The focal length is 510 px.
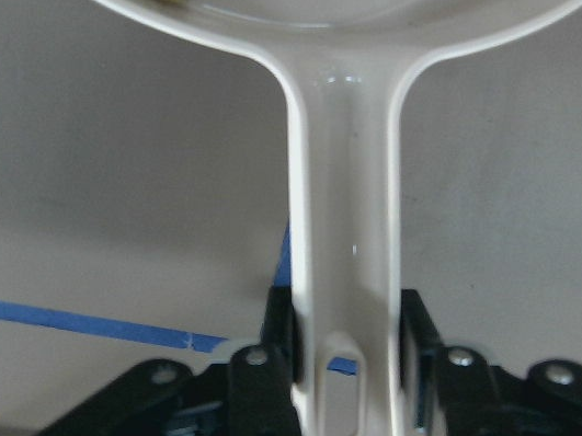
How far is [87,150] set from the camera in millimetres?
234

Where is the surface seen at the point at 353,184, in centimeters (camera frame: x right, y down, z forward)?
(1.7, -0.9, 13.9)

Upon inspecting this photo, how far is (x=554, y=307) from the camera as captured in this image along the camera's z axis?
268 millimetres

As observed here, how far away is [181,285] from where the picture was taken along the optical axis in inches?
9.80

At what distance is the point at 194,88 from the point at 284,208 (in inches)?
2.76

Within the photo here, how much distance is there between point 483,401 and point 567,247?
0.207 m

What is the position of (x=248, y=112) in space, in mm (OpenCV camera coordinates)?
(-20, -50, 238)

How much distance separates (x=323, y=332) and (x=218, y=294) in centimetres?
11.9

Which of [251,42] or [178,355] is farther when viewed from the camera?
[178,355]

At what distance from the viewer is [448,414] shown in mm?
89

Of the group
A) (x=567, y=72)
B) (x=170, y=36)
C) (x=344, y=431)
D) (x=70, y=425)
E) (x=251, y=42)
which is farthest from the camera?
(x=567, y=72)

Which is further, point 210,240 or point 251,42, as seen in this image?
point 210,240

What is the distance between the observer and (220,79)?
0.768ft

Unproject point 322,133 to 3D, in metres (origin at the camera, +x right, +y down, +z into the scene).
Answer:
(0.009, -0.023, 0.138)

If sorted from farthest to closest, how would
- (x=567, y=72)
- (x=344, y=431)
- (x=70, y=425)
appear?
(x=567, y=72), (x=344, y=431), (x=70, y=425)

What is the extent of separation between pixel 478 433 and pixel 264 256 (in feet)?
0.566

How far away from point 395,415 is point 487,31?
0.110m

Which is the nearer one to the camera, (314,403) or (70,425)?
(70,425)

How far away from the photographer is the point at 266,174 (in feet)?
0.799

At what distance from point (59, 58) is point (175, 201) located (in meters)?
0.080

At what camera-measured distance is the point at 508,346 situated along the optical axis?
0.879ft

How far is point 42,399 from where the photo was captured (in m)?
0.251

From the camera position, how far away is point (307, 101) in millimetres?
137
